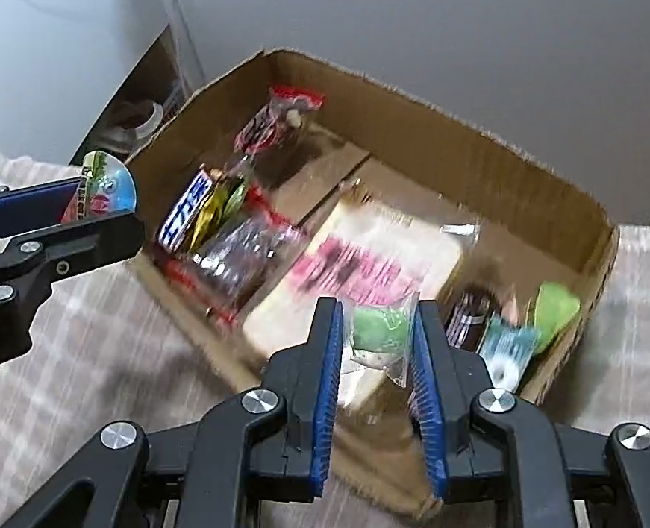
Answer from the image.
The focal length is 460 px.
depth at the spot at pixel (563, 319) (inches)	7.4
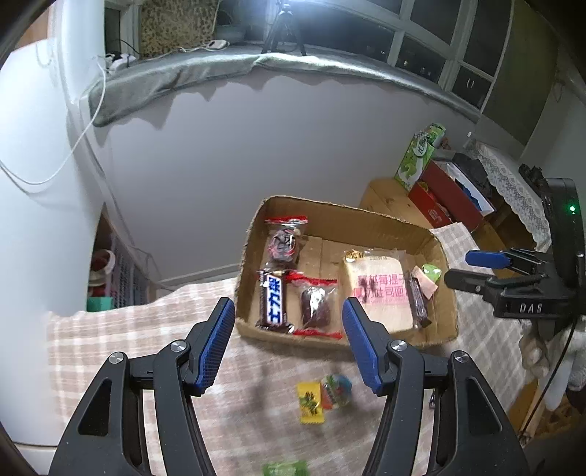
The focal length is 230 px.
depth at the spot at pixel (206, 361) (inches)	2.8
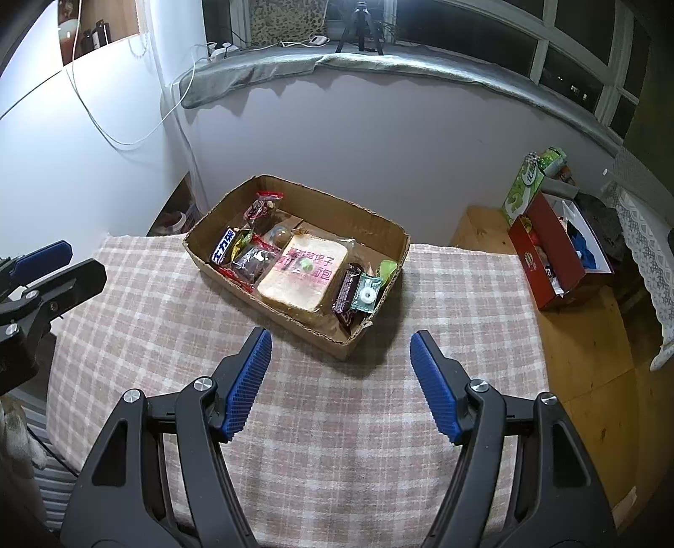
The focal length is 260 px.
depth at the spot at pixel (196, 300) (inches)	12.6
